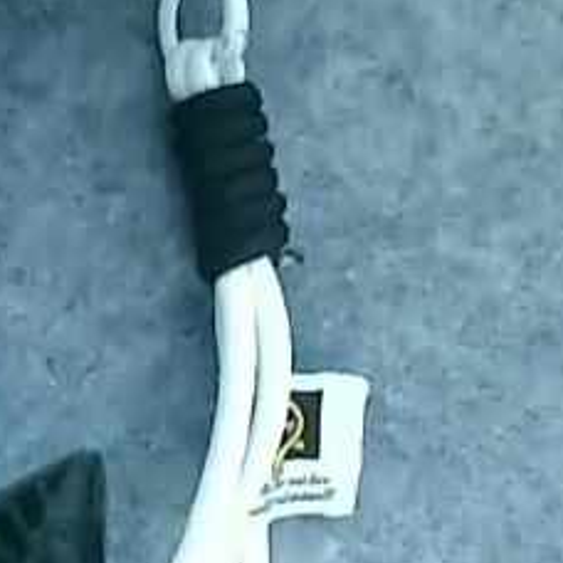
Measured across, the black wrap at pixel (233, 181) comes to 1.6 cm.
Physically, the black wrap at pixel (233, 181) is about 3.1 cm in length.
